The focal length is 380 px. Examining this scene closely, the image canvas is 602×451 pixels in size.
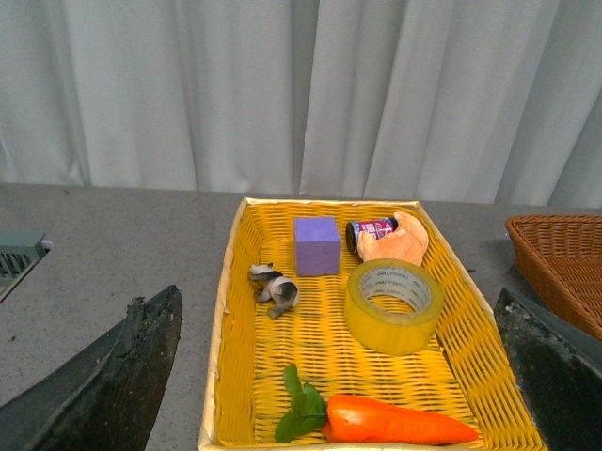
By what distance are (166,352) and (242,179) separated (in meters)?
0.652

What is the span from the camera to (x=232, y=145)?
68.6 cm

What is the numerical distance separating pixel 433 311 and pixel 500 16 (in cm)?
46.6

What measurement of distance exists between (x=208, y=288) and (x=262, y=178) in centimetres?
28.1

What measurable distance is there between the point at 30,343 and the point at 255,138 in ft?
1.458

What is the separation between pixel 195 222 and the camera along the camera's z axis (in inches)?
25.26

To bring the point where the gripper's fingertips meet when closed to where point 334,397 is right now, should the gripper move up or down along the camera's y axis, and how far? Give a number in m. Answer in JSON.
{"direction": "down", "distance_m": 0.131}

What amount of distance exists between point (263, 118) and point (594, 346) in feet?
2.046

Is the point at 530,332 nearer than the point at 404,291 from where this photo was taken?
Yes

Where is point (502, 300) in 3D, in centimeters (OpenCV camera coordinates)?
(5.3, 1.8, 9.8)

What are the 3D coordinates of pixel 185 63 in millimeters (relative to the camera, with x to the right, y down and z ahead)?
(-188, -275, 611)

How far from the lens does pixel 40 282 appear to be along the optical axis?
505mm

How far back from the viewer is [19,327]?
43.9cm

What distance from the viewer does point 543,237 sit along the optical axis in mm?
575

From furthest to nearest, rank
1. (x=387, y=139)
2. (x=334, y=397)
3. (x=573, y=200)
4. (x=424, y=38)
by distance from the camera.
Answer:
(x=573, y=200) → (x=387, y=139) → (x=424, y=38) → (x=334, y=397)

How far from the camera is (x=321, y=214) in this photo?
591 mm

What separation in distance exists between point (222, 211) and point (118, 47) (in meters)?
0.307

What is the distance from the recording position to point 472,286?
43.2 cm

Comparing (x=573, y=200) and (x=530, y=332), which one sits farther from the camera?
(x=573, y=200)

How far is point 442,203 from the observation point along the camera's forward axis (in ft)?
2.424

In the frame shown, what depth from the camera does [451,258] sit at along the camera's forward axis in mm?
479

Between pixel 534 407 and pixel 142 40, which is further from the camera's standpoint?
pixel 142 40

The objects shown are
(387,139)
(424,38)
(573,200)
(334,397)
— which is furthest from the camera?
(573,200)

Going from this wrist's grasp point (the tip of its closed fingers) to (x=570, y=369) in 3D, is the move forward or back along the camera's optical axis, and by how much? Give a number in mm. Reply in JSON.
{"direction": "back", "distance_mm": 27}

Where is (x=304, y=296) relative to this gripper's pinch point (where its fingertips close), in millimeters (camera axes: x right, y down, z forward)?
(-5, 67, 391)

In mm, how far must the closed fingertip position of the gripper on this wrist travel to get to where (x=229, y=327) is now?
290

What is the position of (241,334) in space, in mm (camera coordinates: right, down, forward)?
(-62, 108, 390)
